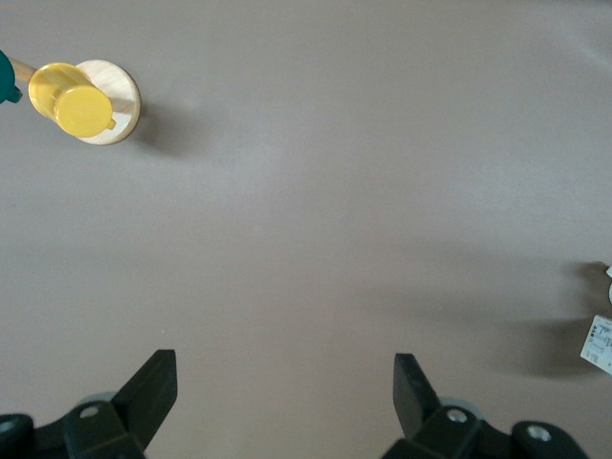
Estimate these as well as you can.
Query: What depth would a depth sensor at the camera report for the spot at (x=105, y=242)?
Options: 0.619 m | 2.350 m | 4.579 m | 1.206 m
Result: 0.619 m
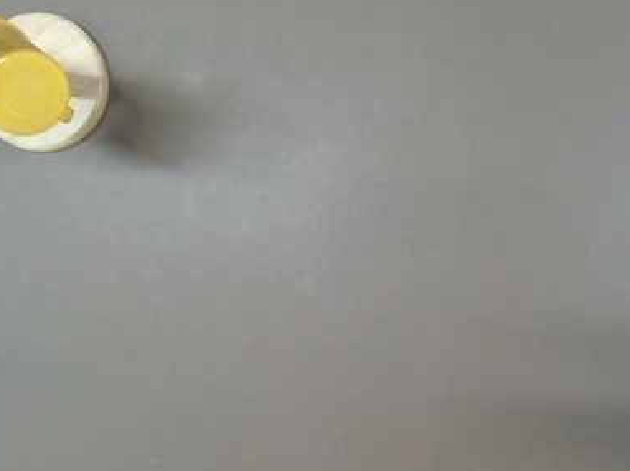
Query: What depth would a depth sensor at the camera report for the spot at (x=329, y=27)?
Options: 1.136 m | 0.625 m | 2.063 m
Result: 0.625 m
